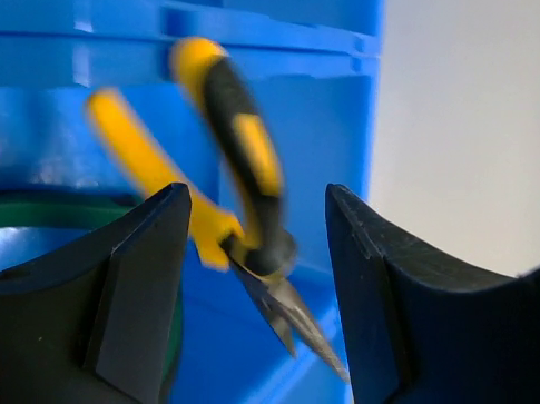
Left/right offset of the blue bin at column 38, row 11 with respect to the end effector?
Around 4.4 cm left.
